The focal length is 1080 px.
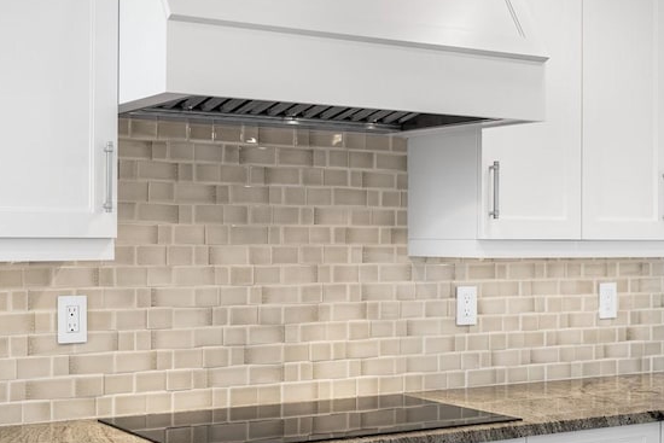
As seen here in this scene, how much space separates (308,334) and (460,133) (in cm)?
73

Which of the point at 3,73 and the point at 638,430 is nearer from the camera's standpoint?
the point at 3,73

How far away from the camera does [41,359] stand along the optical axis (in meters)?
2.71

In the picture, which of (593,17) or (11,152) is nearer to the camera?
(11,152)

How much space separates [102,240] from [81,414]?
556 millimetres

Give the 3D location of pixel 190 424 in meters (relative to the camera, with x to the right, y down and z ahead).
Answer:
(-0.36, 0.51, 2.71)

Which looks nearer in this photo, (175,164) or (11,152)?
(11,152)

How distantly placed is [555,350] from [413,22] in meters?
1.44

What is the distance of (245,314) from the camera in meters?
3.01

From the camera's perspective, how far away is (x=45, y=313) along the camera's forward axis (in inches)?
107

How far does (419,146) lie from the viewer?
10.7 feet

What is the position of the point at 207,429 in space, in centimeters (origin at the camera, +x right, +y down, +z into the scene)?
(-31, 51, 264)

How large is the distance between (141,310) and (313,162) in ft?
2.18

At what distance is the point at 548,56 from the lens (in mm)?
2891

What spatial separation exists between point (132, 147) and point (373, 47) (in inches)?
27.6

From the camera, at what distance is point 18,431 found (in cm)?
261

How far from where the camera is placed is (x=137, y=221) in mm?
2834

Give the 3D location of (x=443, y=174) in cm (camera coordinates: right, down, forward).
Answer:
(33, -14, 317)

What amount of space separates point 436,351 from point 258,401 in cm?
64

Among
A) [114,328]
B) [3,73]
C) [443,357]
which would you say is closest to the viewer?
[3,73]

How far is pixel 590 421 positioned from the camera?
2.86 m

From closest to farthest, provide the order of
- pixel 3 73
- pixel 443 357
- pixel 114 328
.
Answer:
pixel 3 73 → pixel 114 328 → pixel 443 357

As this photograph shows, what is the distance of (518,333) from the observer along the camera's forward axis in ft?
11.6
